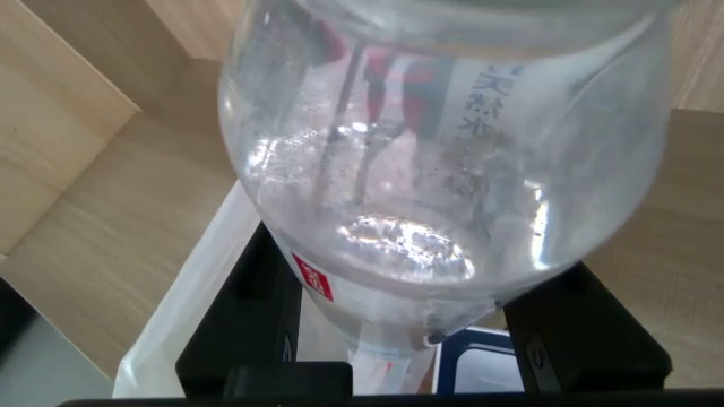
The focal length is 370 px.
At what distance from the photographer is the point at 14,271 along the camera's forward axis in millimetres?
512

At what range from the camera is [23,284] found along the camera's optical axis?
1.609 feet

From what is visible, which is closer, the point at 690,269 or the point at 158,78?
the point at 690,269

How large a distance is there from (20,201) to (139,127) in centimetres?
20.1

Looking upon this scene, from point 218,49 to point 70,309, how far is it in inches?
16.52

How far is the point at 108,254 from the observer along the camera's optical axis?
0.47m

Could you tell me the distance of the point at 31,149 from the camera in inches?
21.07

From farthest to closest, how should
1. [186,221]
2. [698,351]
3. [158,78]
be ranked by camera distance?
1. [158,78]
2. [186,221]
3. [698,351]

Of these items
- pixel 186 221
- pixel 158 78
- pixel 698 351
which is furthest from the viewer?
pixel 158 78

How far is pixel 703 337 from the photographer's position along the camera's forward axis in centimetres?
25.5

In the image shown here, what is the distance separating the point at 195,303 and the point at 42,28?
0.50 meters

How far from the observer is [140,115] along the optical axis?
0.63 meters

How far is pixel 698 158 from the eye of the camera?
0.33 meters

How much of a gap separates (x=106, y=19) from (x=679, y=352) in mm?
766

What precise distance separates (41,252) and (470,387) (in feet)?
1.97

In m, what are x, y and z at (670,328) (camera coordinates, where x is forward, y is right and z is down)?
(0.264, 0.222, 0.091)

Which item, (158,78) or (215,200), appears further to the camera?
(158,78)

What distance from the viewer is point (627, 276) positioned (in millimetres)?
291

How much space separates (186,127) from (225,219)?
36.9 centimetres

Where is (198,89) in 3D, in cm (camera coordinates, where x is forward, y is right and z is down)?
(65.5, -29.1, -20.0)

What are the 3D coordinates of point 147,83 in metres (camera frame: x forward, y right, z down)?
(0.613, -0.358, -0.199)

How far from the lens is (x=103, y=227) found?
1.669 feet

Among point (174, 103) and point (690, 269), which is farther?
point (174, 103)
